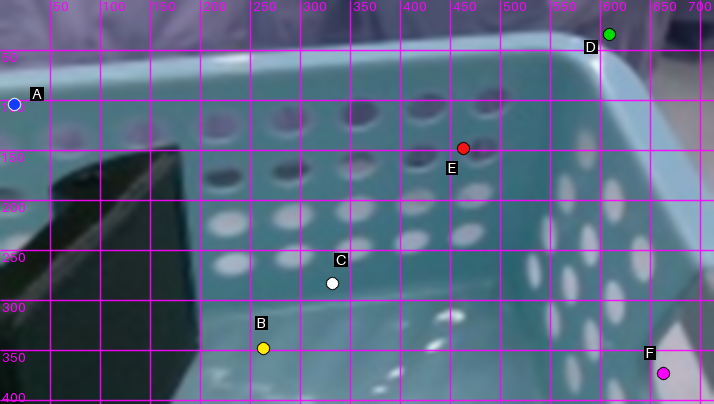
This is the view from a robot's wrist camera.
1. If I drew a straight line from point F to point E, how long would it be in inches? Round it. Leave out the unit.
3
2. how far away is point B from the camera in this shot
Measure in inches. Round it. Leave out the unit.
9
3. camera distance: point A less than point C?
Yes
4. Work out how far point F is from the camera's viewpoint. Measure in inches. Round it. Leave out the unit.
9
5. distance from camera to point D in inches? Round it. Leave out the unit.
10
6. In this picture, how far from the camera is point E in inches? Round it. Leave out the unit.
8
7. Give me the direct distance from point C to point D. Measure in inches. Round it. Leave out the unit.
4
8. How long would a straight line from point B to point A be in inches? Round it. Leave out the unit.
4
